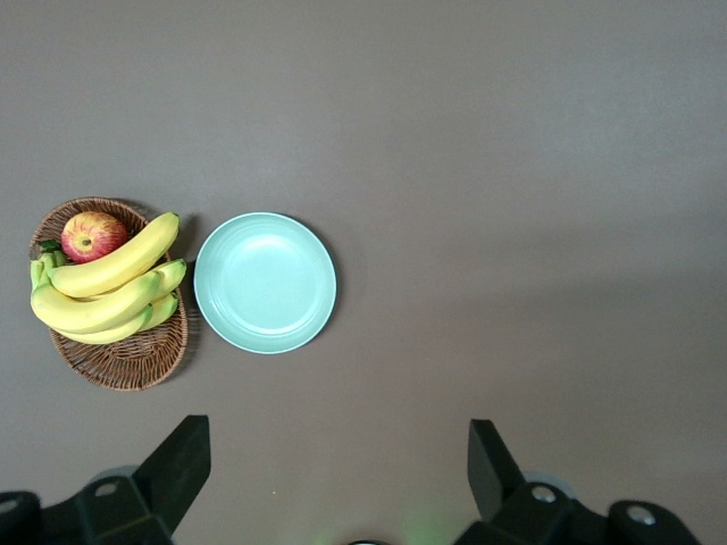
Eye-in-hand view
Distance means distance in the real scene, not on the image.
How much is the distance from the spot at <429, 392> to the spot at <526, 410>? 14.5 cm
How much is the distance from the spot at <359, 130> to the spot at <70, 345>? 51.1 cm
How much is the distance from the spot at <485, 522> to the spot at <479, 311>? 55.1 cm
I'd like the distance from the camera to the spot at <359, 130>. 58.6 cm
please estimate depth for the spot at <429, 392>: 64.8 cm
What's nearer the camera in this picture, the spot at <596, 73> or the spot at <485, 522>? the spot at <485, 522>
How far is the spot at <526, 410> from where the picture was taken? 64.5 cm
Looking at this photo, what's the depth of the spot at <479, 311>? 62.2 cm
